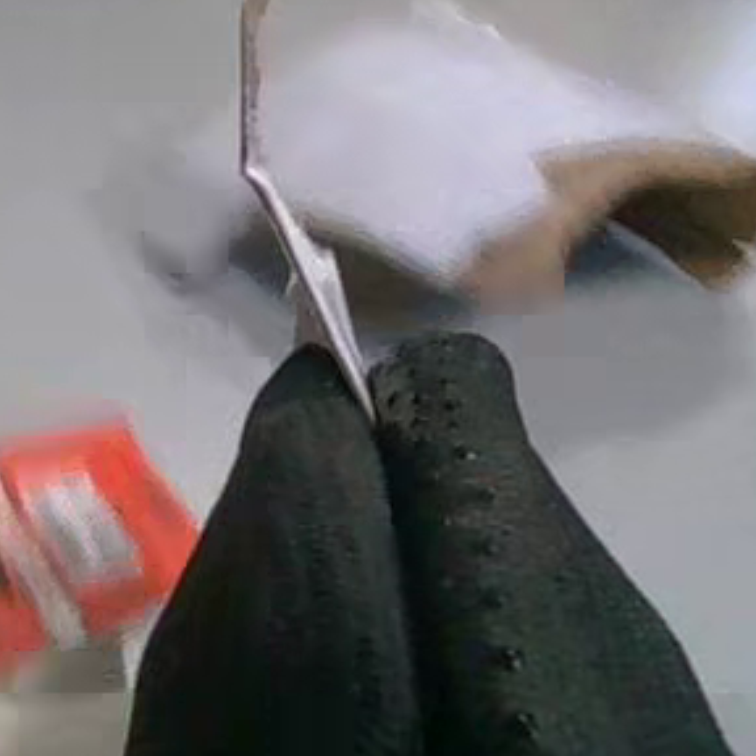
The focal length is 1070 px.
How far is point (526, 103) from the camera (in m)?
0.377
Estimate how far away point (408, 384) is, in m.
0.090
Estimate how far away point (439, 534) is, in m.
0.068
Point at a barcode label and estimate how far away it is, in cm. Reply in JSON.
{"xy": [93, 544], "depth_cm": 24.9}
